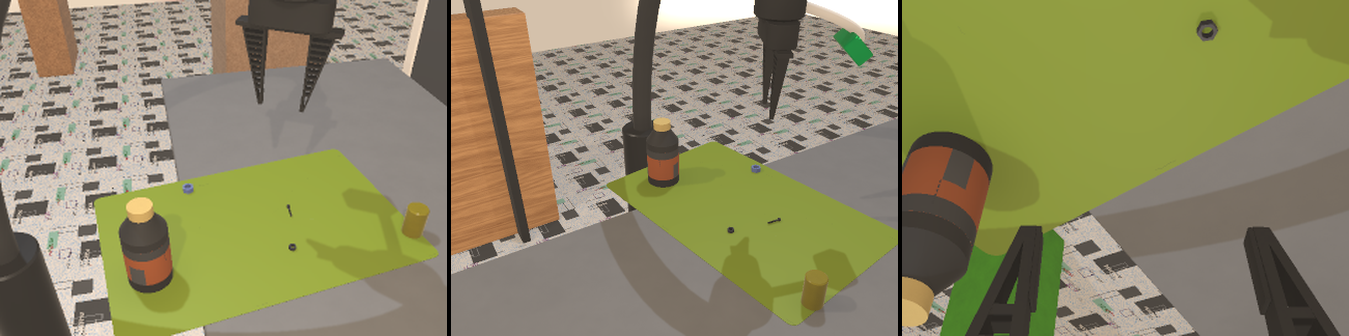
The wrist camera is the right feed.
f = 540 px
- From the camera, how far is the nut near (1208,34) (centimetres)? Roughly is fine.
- The nut near (1208,34) sits about 30 centimetres away.
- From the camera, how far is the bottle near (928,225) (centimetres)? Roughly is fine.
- The bottle near (928,225) sits about 29 centimetres away.
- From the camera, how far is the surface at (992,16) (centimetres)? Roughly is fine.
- The surface at (992,16) sits about 29 centimetres away.
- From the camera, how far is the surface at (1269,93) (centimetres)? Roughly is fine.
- The surface at (1269,93) sits about 33 centimetres away.
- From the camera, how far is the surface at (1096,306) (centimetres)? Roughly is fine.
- The surface at (1096,306) sits about 217 centimetres away.
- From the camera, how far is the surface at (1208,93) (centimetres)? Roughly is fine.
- The surface at (1208,93) sits about 33 centimetres away.
